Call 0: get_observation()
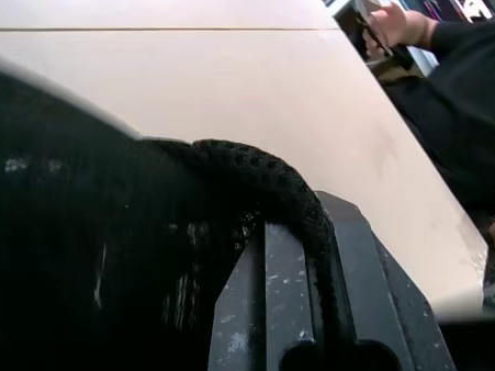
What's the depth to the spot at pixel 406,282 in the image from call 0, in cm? Roughly 6.4 cm.
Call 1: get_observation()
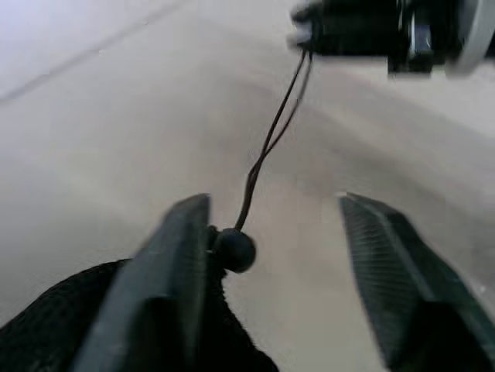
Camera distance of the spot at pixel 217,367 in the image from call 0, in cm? Roughly 5.4 cm.
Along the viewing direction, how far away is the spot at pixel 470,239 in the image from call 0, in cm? That's 60.7 cm.
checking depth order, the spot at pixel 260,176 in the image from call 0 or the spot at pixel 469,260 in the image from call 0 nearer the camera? The spot at pixel 260,176 in the image from call 0 is closest.
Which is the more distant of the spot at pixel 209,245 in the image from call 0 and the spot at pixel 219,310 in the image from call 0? The more distant is the spot at pixel 209,245 in the image from call 0.
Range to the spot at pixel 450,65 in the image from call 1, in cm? It's roughly 15.9 cm from the lens.
